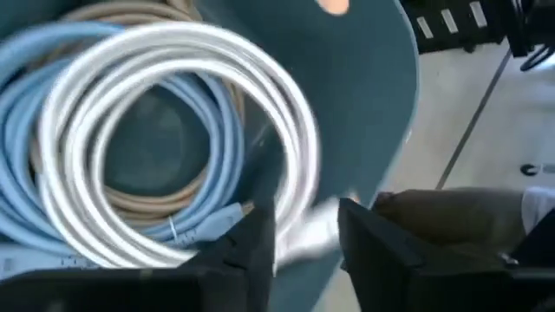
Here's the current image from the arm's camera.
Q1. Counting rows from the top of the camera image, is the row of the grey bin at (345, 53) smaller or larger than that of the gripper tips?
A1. The row number is smaller for the grey bin at (345, 53).

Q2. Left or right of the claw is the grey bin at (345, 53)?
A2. From what I can see, right.

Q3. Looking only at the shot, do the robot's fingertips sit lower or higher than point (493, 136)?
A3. The robot's fingertips are lower in the shot.

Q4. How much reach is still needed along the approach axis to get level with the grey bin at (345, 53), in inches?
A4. 4.2 in from the fingertips.

